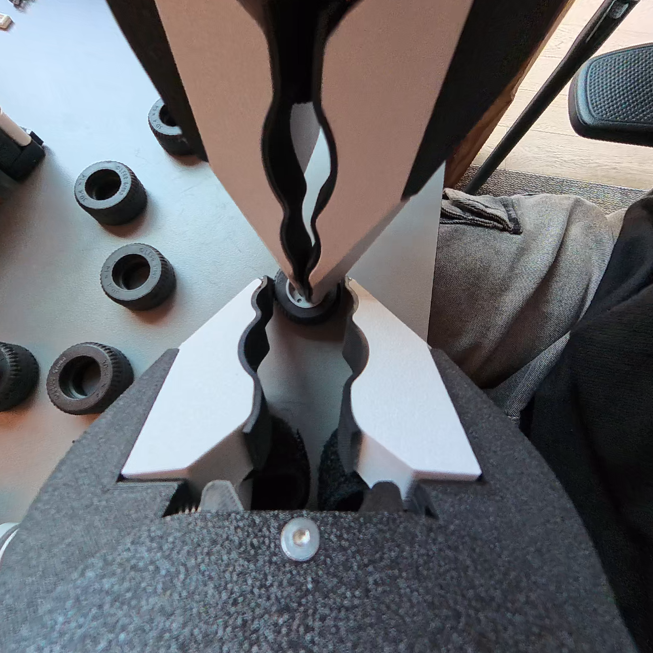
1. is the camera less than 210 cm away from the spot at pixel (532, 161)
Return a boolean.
true
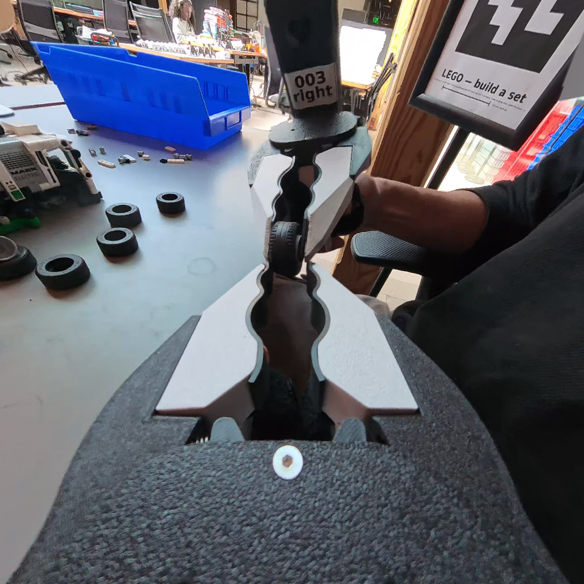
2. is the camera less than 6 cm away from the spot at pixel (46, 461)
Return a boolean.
false
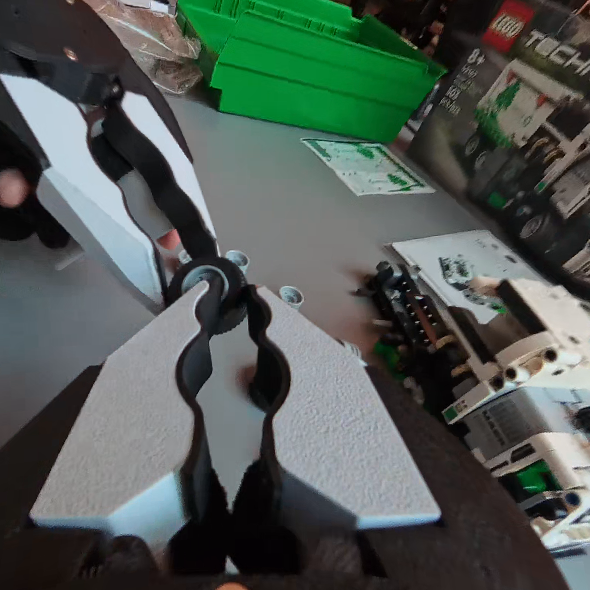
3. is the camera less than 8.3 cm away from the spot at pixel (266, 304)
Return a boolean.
false
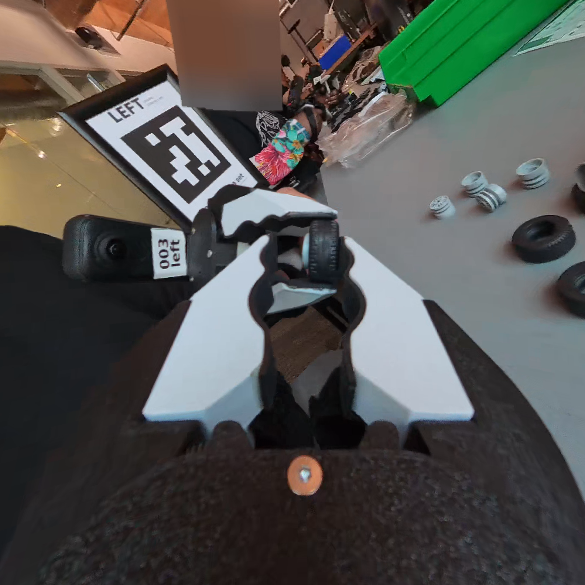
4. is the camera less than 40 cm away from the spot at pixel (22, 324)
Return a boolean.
true
